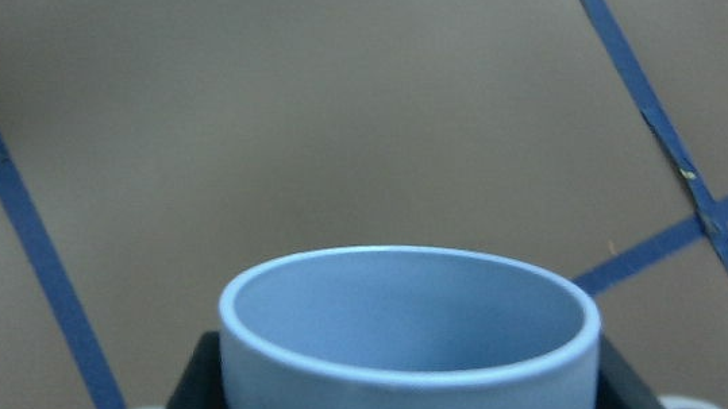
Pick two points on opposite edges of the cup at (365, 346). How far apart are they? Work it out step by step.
Physical size ≈ 7.1 cm
Endpoints: (222, 346), (597, 346)
Size in the image = 597 − 222 = 375 px
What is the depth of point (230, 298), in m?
0.132
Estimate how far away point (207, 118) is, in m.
0.239
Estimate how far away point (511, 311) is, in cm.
14.0
